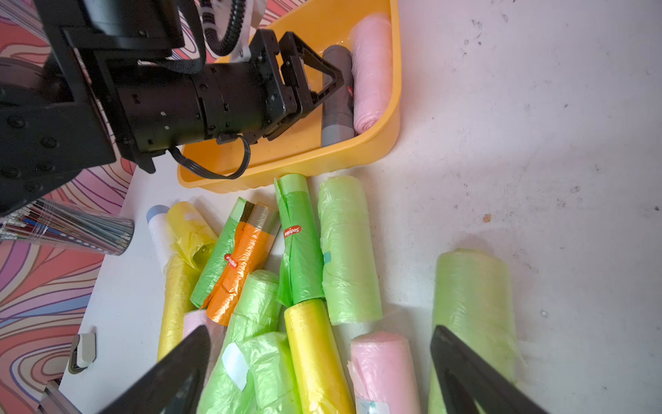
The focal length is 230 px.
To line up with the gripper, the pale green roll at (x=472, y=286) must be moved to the left in this image.
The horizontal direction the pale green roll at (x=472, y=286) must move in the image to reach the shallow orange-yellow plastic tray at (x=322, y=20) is left.
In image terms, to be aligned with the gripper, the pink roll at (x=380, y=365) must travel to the left.
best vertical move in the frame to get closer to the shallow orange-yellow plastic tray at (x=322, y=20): up
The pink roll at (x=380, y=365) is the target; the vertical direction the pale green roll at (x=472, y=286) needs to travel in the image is down.
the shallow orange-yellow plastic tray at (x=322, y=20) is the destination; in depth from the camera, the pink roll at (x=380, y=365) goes farther
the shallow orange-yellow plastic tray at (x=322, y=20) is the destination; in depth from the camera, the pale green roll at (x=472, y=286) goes farther
